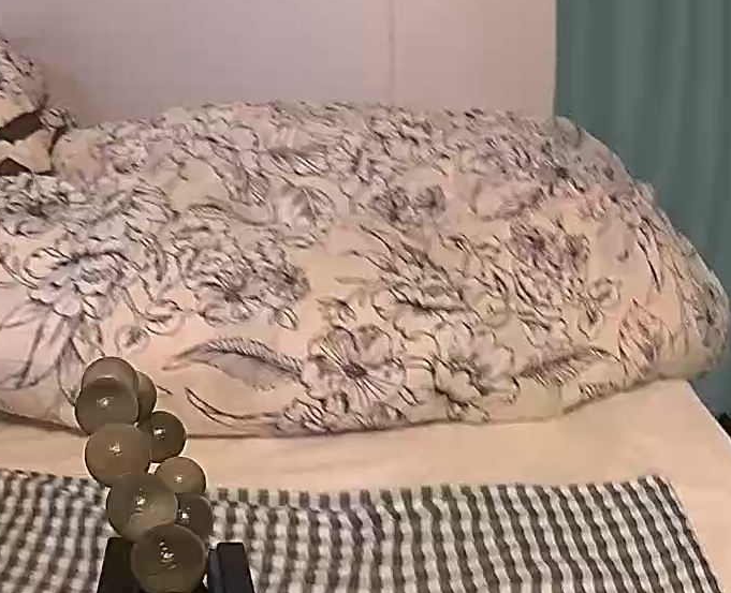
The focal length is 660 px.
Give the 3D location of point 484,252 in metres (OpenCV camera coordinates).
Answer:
(0.139, -0.052, 0.759)

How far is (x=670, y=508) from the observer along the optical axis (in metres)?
0.564

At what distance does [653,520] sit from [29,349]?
0.625 metres

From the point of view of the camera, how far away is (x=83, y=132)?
1003mm

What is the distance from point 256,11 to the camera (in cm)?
121.9

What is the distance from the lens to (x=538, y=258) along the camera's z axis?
0.761 meters

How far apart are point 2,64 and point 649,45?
1.280m

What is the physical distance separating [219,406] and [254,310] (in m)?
0.103

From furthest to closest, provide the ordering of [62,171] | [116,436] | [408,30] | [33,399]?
[408,30]
[62,171]
[33,399]
[116,436]

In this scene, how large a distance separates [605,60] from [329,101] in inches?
24.18

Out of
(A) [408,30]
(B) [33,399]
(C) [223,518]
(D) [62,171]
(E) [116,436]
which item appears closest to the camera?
(E) [116,436]

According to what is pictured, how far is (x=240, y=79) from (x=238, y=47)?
0.067m

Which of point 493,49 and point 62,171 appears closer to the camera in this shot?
point 62,171

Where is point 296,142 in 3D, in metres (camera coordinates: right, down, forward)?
(-0.084, -0.206, 0.867)

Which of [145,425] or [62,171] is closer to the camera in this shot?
[145,425]

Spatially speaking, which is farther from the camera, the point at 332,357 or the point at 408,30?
the point at 408,30

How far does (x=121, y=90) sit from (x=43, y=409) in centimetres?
86.5

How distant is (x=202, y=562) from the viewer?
11.5cm

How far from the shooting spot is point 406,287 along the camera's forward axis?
2.353 feet

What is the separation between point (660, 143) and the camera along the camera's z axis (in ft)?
4.531

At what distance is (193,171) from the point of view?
78.0 cm

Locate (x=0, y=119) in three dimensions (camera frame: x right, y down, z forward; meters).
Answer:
(-0.505, -0.275, 0.831)

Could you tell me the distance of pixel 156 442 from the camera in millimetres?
132
